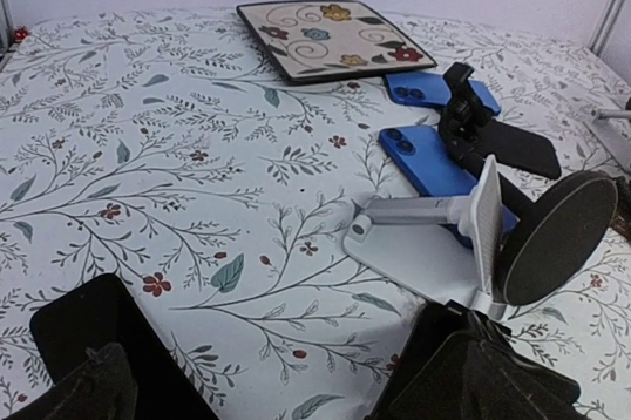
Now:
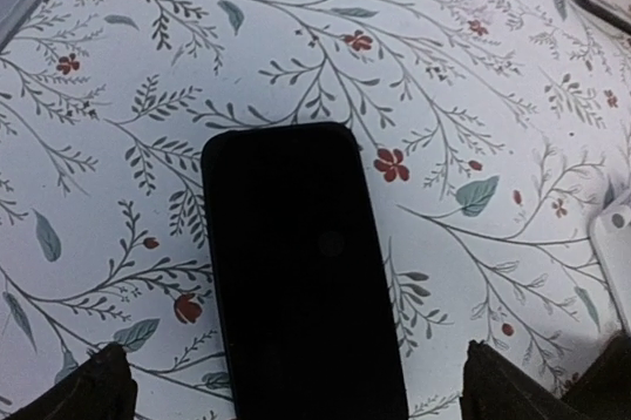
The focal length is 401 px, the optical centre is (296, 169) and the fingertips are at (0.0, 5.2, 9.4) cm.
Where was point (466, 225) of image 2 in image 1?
[227, 299]
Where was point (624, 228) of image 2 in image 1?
[370, 231]
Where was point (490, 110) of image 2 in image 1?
[222, 211]
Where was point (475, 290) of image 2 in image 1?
[255, 338]
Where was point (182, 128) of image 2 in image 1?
[16, 318]
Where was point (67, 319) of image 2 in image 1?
out of view
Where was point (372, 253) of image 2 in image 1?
[157, 347]
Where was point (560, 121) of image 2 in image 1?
[288, 186]
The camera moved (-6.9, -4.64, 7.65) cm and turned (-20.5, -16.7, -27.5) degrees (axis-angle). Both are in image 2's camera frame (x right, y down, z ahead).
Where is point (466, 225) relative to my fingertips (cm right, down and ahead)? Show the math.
Same point in image 1: (227, 299)
Lens distortion: too large to triangulate
Estimated depth ~ 18.7 cm
Right of the camera ~ 8.5 cm
Down from the camera ~ 2.8 cm
From the fingertips = (right, down, depth) - fingertips = (8.5, 2.8, 18.7) - (0.0, 5.2, 9.4) = (8.5, -2.4, 9.3) cm
Between the fingers? no
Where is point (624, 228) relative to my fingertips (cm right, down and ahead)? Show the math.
Same point in image 1: (370, 231)
Lens distortion: too large to triangulate
Estimated depth ~ 19.1 cm
Right of the camera ~ 20.6 cm
Down from the camera ~ 3.7 cm
From the fingertips = (right, down, depth) - fingertips = (20.6, 3.7, 19.1) - (0.0, 5.2, 9.4) = (20.6, -1.5, 9.7) cm
Between the fingers? no
